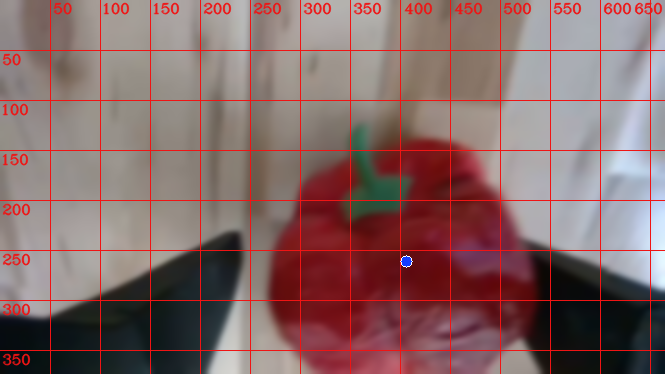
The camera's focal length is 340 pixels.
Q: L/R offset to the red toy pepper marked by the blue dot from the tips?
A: Right: 0.4 centimeters.
